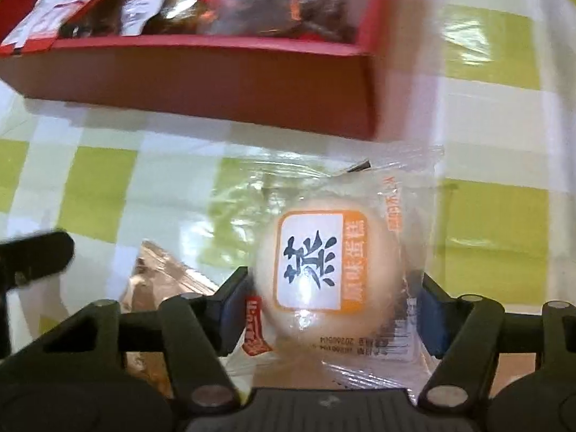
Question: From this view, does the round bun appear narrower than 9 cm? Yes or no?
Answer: Yes

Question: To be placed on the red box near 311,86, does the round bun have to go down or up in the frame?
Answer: Up

